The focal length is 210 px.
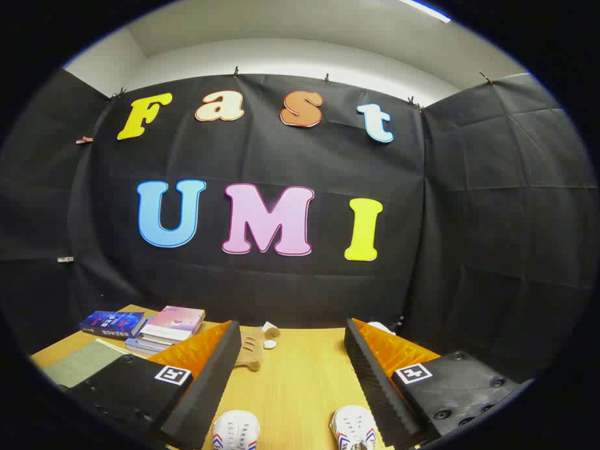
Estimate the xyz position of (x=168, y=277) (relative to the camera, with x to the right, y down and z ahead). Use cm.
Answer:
(-57.6, 25.4, 78.4)

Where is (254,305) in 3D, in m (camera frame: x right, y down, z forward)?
(-0.193, 0.390, 0.830)

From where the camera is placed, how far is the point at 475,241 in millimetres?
686

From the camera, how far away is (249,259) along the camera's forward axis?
83.1 centimetres

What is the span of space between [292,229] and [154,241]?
23.86 inches

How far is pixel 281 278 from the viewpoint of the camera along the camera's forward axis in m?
0.85

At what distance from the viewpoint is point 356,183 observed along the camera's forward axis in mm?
912

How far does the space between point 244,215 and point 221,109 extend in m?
0.60

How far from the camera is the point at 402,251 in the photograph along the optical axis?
3.117 feet

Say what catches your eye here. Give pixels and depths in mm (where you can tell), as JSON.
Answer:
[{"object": "dark blue book", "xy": [111, 323]}, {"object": "wooden table", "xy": [298, 377], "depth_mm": 438}]

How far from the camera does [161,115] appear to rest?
0.76 m

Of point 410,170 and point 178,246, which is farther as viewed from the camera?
point 410,170

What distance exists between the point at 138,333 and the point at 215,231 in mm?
549

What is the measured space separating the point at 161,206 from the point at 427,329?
4.677 ft

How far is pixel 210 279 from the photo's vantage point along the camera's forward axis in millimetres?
807

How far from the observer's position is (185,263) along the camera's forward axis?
792 millimetres

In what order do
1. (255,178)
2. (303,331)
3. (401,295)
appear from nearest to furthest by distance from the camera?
1. (303,331)
2. (255,178)
3. (401,295)
